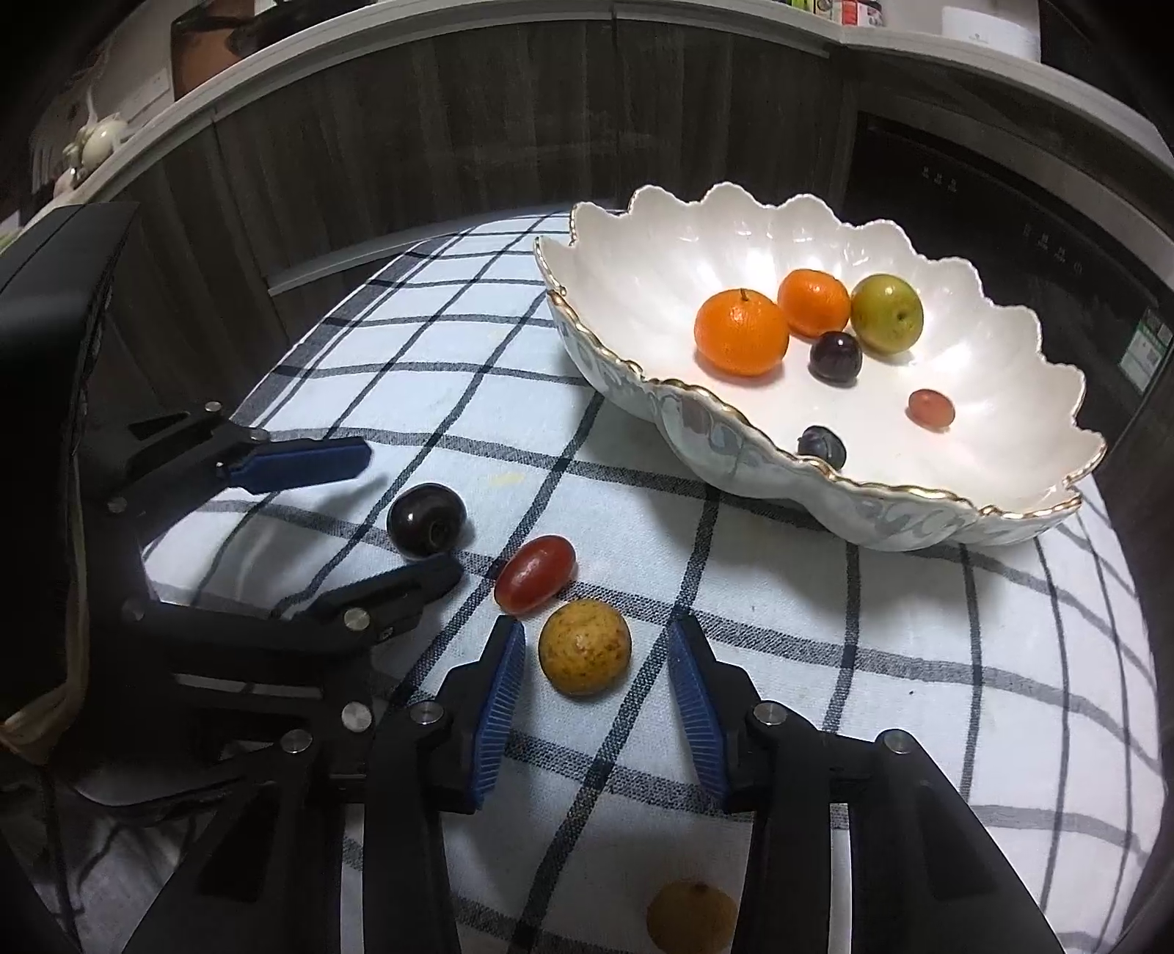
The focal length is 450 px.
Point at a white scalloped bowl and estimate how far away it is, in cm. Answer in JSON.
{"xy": [844, 485], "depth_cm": 9.6}
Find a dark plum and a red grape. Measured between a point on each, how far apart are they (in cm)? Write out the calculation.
Dark plum: pixel (426, 518), depth ≈ 14.2 cm
Red grape: pixel (534, 574), depth ≈ 13.6 cm
Offset across the image ≈ 4.1 cm
Depth offset = 14.2 − 13.6 = 0.6 cm
Distance = √(offset across the image² + depth offset²) = √(4.1² + 0.6²) = 4.1 cm
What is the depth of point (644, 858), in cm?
9.3
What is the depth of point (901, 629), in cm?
12.9
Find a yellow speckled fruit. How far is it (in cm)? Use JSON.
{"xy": [585, 646], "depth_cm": 11.3}
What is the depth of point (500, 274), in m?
0.292
